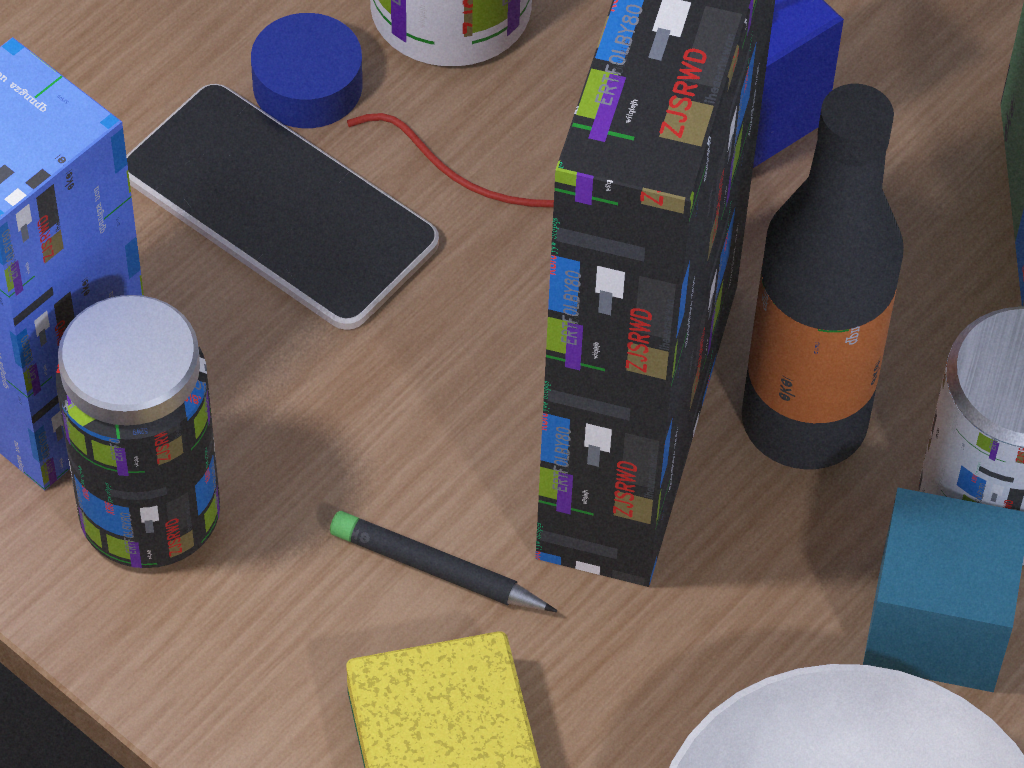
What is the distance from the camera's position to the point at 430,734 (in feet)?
4.755

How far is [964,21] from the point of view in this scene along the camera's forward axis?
1709mm

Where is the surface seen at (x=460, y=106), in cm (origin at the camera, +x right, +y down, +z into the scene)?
(-2.6, -13.8, 167.2)

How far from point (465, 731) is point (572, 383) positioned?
0.165 m

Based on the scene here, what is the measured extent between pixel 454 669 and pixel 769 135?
1.102 ft

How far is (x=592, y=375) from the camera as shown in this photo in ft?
4.568

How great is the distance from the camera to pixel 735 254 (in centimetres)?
155.5

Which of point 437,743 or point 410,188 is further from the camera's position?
point 410,188

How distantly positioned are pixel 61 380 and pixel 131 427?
4.0 cm

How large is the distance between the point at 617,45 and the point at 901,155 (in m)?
0.377

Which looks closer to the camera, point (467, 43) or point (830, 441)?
point (830, 441)

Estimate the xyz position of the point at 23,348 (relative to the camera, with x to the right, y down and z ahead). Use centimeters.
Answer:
(-21.1, -1.5, 144.9)

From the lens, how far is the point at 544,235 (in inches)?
64.16

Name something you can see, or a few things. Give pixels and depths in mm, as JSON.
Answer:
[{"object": "bottle", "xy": [826, 293], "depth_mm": 1442}, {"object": "marker", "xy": [434, 562], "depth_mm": 1515}]

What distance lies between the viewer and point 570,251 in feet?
4.344

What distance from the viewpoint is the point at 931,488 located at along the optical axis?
151.8 cm

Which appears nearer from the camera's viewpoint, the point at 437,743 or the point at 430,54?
the point at 437,743

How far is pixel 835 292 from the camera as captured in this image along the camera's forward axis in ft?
4.729
